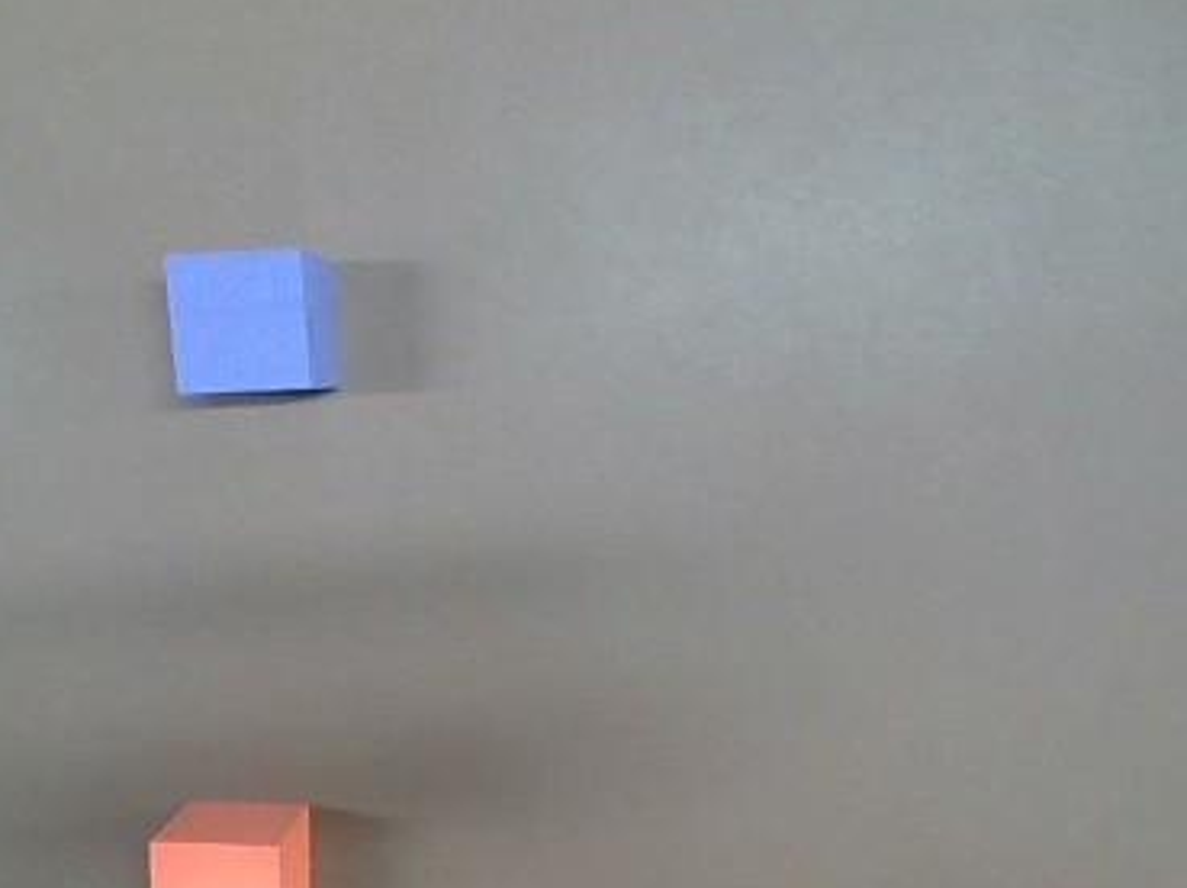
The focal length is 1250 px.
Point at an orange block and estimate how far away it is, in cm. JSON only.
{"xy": [230, 886], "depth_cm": 58.4}
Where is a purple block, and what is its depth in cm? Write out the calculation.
Position in the image: (252, 326)
Endpoints: (170, 326), (337, 318)
Span in pixels = √((337 - 170)² + (326 - 318)²) = 167 px
True span ≈ 7.4 cm
Depth = focal length · true span / span in pixels = 1250 · 7.4 / 167 = 55.4 cm
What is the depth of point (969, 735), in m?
0.62
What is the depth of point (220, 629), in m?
0.62
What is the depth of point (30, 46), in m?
0.58
